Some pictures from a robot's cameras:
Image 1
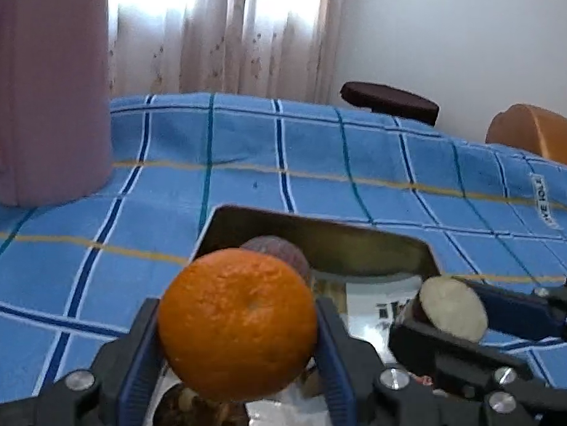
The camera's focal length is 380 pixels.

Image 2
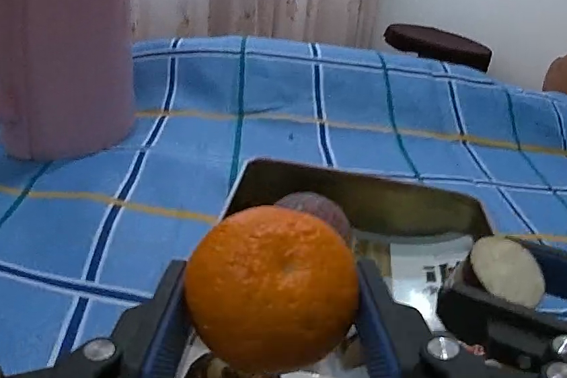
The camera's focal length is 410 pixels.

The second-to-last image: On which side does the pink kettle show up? left
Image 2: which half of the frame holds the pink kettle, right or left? left
